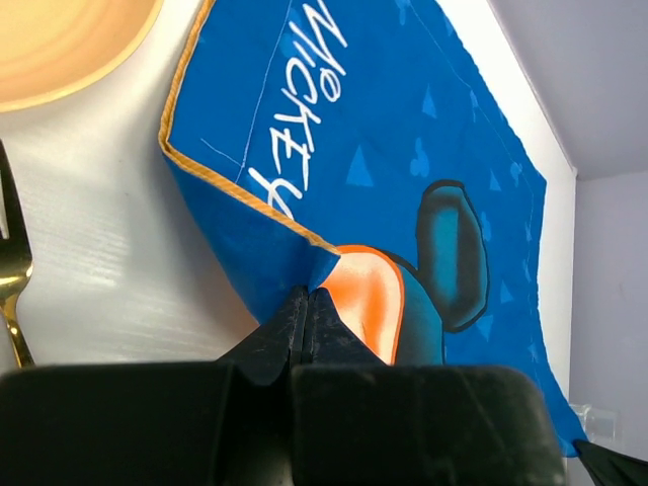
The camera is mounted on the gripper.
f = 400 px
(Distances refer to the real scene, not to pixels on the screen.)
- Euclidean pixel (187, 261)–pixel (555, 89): 0.726 m
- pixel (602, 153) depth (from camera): 0.805 m
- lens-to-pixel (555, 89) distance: 0.677 m
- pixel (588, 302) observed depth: 0.790 m
